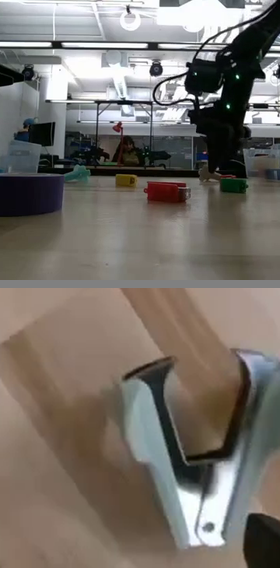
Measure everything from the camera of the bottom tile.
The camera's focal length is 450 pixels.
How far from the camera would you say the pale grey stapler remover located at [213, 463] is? Its depth is about 125 millimeters.
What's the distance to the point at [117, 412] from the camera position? Approximately 134 millimeters.
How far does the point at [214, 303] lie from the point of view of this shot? Maybe 141 millimeters.
